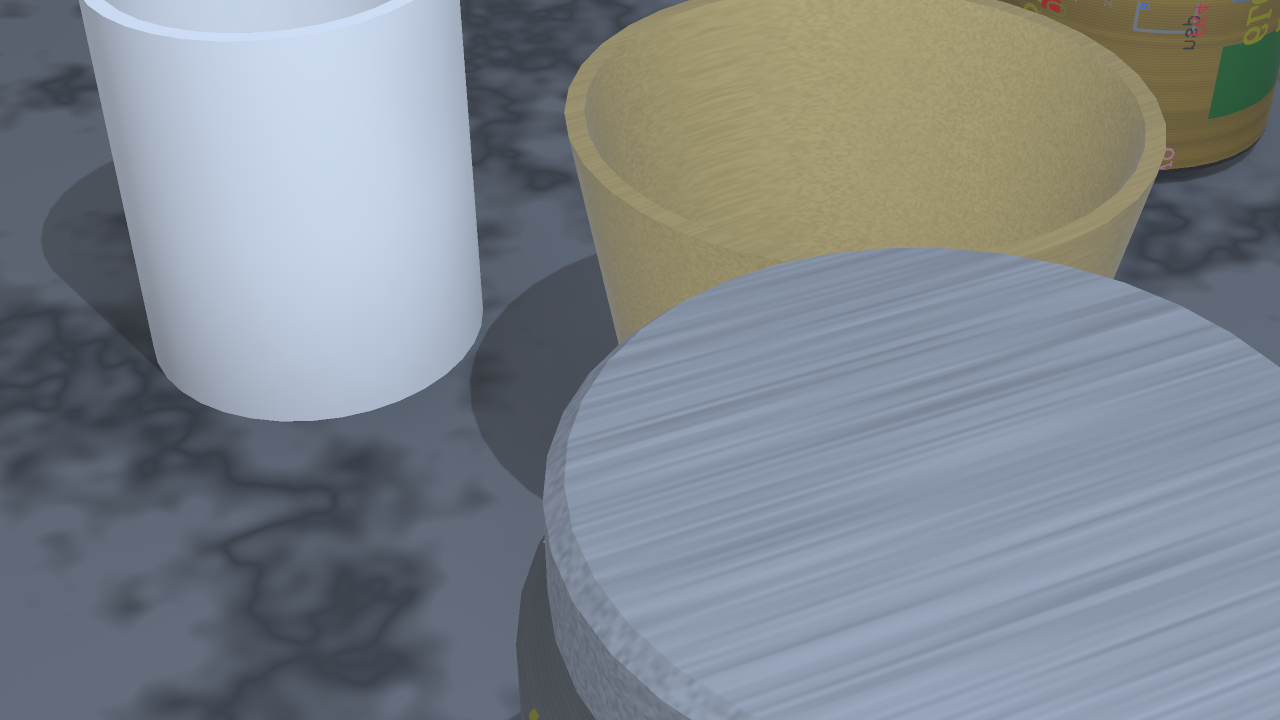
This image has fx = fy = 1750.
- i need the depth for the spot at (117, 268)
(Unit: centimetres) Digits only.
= 37.0
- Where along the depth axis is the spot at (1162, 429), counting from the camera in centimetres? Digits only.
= 16.2
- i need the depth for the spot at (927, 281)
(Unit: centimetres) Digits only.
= 18.2
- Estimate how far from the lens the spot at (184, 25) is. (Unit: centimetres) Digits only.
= 33.7
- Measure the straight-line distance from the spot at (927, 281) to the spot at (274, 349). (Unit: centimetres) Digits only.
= 16.7
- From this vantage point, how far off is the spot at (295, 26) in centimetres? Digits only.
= 34.8
